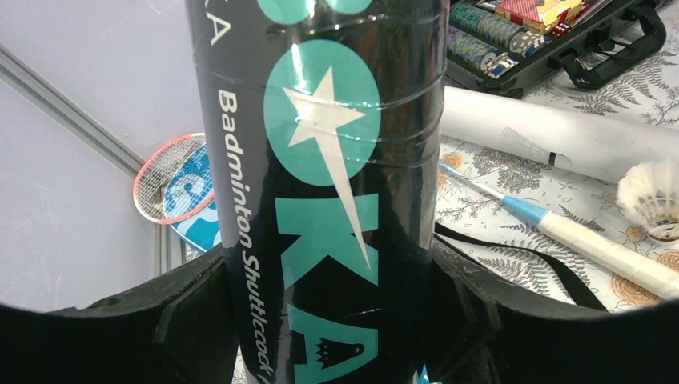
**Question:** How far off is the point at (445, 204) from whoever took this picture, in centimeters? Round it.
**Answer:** Approximately 44 centimeters

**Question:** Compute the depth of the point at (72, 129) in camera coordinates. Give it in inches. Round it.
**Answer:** Approximately 24 inches

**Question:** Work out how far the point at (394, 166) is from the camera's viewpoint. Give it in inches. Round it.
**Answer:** Approximately 3 inches

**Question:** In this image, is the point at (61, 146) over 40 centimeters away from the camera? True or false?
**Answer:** True

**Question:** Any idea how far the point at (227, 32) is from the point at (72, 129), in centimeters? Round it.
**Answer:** Approximately 70 centimeters

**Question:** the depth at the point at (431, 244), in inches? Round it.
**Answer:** Approximately 4 inches

